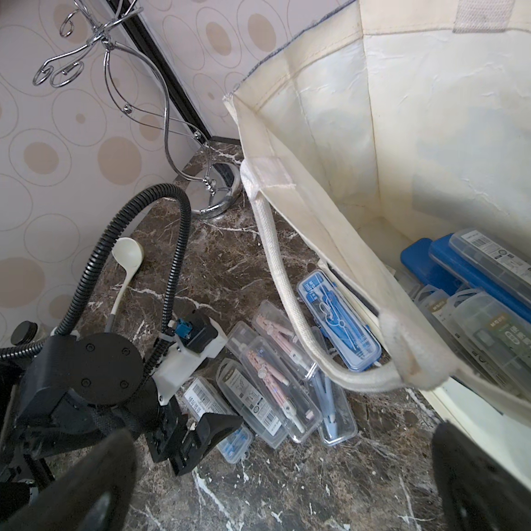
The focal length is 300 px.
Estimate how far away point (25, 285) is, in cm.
65.4
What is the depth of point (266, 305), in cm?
47.1
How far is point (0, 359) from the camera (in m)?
0.250
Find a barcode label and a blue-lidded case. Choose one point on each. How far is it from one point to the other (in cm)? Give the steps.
Barcode label: at (251, 398), depth ≈ 41.4 cm
Blue-lidded case: at (357, 345), depth ≈ 40.2 cm
Gap across the image ≈ 15.7 cm
Depth gap = 41.4 - 40.2 = 1.2 cm
Straight-line distance = sqrt(gap across the image^2 + depth gap^2) = sqrt(15.7^2 + 1.2^2) = 15.7 cm
